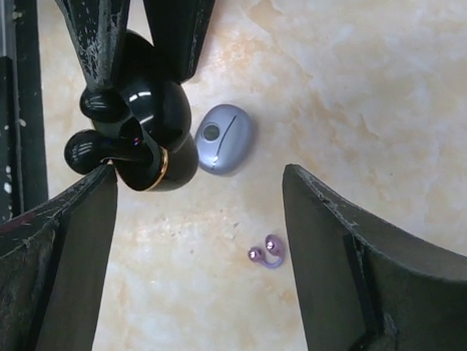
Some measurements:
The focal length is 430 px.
Query: Which direction, left or right, aligns the end effector with the small glossy black earbud at [91, 148]?
a) right
b) left
Result: b) left
Query: How far is the small glossy black earbud at [91, 148] from where the picture was taken?
a) 140 mm
b) 65 mm
Result: a) 140 mm
